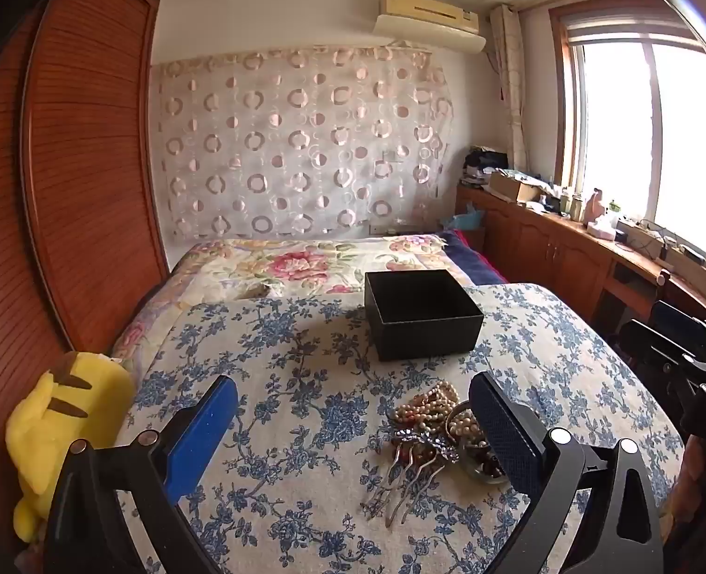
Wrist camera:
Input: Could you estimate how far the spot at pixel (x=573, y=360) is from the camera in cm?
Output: 30.9 centimeters
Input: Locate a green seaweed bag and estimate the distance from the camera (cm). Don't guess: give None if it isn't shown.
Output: None
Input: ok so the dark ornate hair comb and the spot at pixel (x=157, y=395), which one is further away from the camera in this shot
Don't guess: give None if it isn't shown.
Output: the spot at pixel (x=157, y=395)
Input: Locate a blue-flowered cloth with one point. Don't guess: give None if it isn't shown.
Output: (x=307, y=445)
